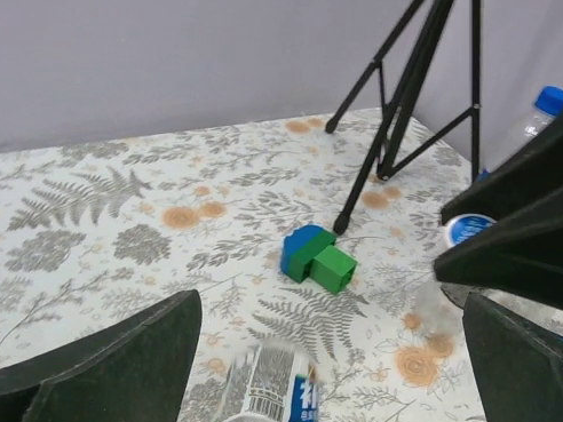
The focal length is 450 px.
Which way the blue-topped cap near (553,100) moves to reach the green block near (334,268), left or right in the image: left.
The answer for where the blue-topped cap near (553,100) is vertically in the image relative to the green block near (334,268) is up.
